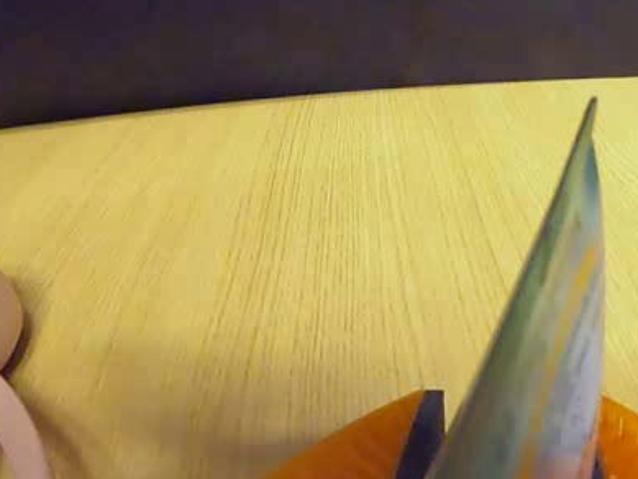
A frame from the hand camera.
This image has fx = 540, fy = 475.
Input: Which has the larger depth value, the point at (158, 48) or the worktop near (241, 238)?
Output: the point at (158, 48)
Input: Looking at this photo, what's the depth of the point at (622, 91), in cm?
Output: about 37.1 centimeters
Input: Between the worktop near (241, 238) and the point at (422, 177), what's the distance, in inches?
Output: about 4.8 inches
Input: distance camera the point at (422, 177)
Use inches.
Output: about 12.9 inches
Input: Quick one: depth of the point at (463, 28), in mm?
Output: about 352 millimeters
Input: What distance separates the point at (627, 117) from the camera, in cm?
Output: about 34.5 centimeters
